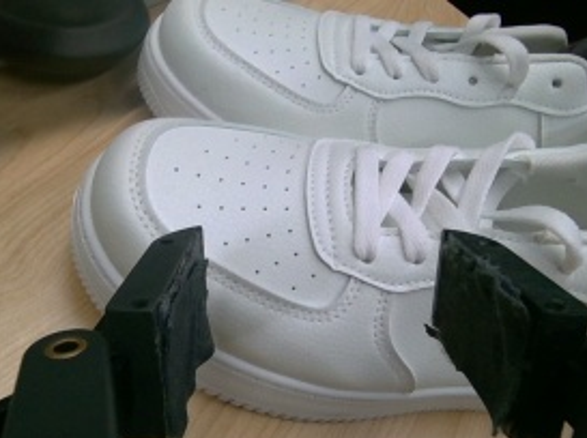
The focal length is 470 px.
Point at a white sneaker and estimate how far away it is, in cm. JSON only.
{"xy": [321, 241], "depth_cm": 15.1}
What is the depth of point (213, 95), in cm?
20.2
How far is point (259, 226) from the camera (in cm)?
15.0
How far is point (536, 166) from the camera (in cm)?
16.9
